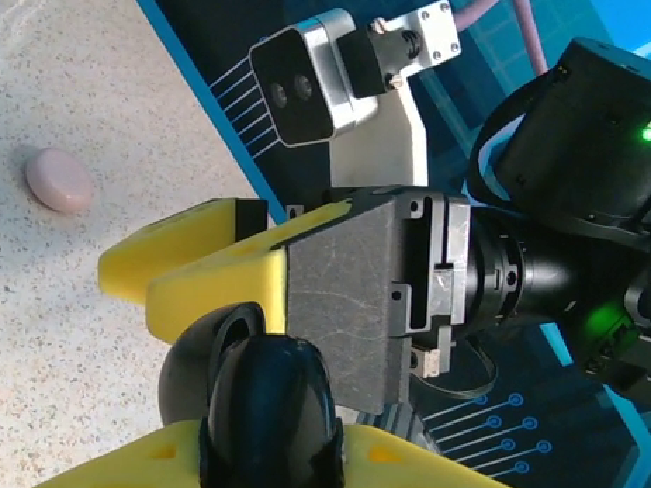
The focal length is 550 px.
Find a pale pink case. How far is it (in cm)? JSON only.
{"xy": [58, 180], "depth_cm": 37.8}
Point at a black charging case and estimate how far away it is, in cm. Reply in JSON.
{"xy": [266, 432], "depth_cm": 7.4}
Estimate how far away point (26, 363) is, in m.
0.315
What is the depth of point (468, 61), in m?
0.615
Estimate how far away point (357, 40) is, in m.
0.183
